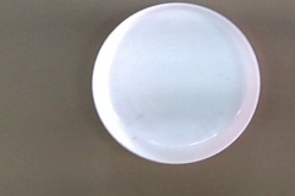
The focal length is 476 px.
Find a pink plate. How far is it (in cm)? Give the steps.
Location: (175, 82)
Edge pixels: (117, 142), (234, 25)
Span in pixels = √((234 - 117)² + (142 - 25)²) = 165 px
Physical span ≈ 18.6 cm
Distance from the camera = focal length · physical span / span in pixels = 476 · 18.6 / 165 = 53.7 cm
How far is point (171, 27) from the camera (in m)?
0.523
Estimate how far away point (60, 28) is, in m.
0.522
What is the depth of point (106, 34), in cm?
52.6
